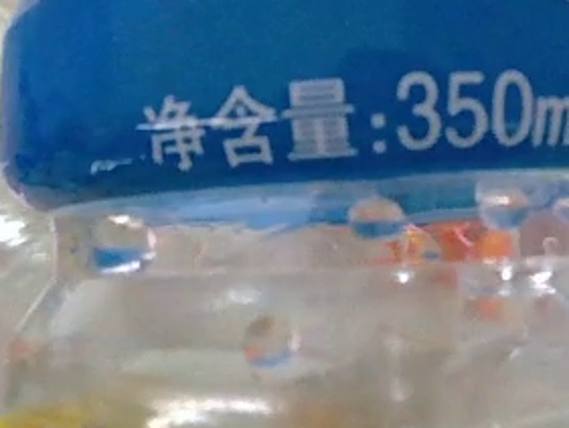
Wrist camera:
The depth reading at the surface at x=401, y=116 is 6.7 cm.
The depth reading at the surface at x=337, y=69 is 6.7 cm.
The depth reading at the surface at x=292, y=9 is 6.7 cm.
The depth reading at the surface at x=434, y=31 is 6.6 cm.
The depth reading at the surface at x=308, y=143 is 6.8 cm.
